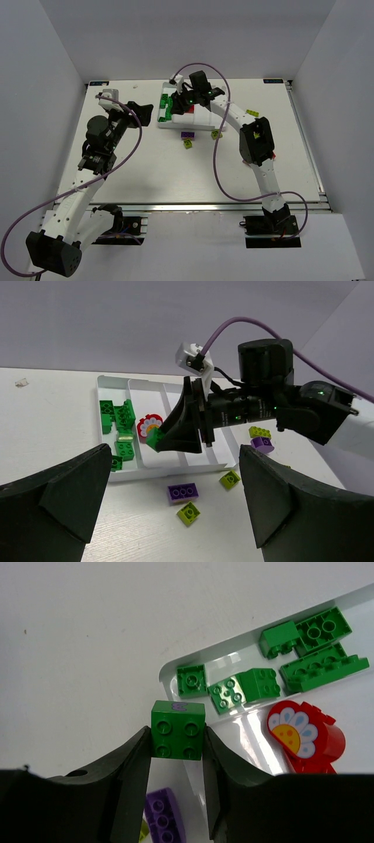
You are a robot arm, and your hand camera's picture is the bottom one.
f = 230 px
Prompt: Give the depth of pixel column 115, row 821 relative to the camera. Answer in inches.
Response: 2.7 inches

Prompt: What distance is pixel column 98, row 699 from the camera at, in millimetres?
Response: 291 millimetres

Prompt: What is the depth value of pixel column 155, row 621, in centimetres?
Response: 29.2 centimetres

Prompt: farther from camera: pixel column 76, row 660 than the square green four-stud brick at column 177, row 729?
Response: yes

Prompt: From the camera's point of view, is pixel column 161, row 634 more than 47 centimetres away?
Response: no

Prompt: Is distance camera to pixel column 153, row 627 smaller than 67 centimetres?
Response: yes

